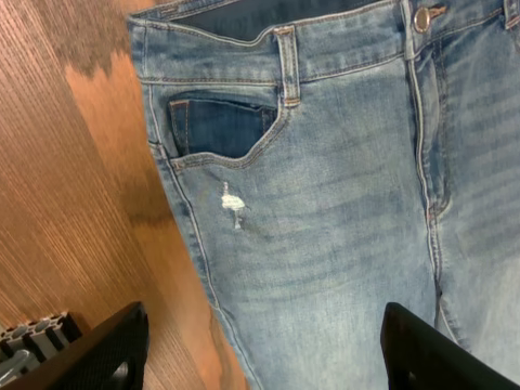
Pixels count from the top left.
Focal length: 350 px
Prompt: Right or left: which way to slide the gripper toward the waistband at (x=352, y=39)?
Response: Right.

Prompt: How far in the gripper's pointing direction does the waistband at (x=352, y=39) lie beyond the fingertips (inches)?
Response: Approx. 8.2 in.

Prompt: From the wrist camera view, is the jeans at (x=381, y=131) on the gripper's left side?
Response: No.

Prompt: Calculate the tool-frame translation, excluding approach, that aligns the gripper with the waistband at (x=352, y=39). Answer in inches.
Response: Right 2.4 in and up 2.5 in.

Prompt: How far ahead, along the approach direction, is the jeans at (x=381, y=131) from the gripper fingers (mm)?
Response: Approx. 209 mm.

